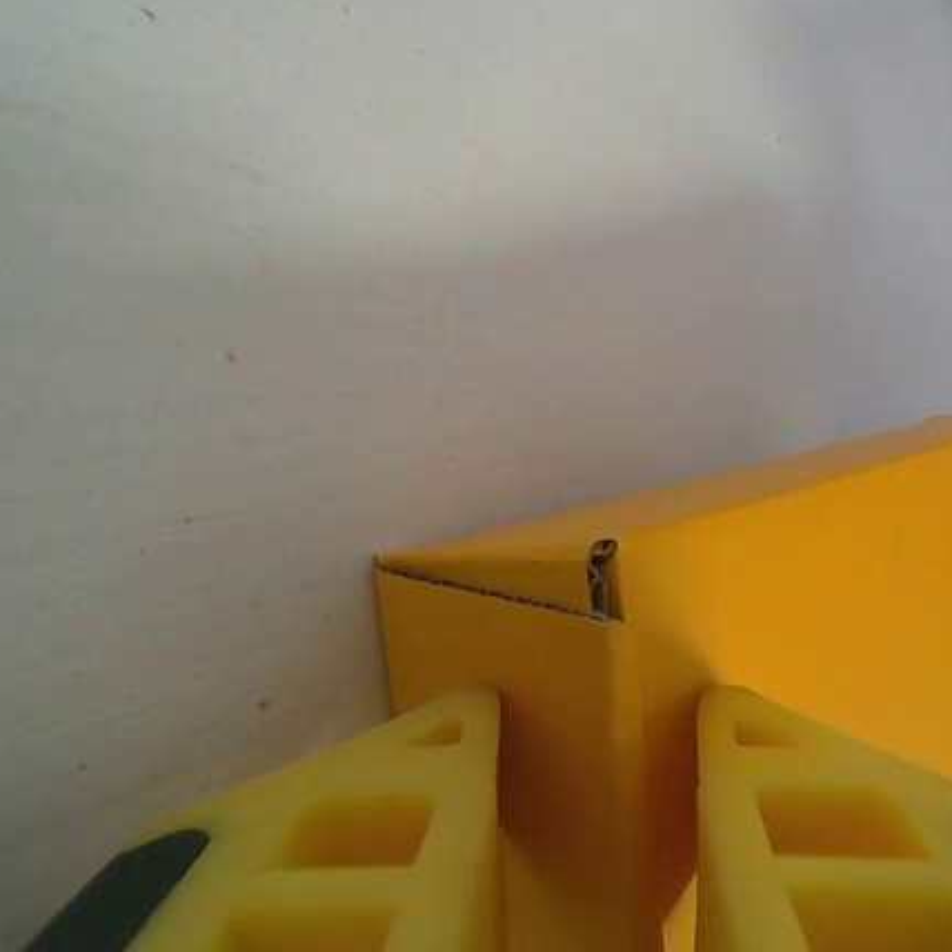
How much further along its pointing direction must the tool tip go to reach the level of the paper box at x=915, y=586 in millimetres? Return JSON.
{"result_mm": 33}

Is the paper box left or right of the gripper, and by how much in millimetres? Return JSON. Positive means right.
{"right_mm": 48}

